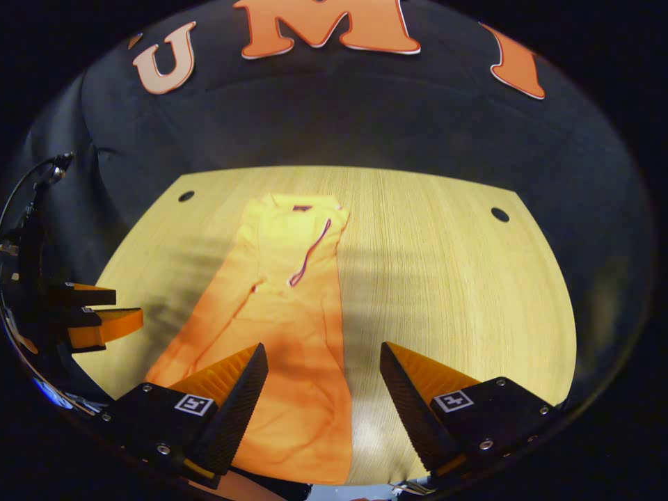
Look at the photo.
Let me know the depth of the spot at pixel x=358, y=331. 275 millimeters
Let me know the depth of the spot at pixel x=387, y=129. 445 millimeters
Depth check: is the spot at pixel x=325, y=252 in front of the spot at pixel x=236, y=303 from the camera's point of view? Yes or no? No
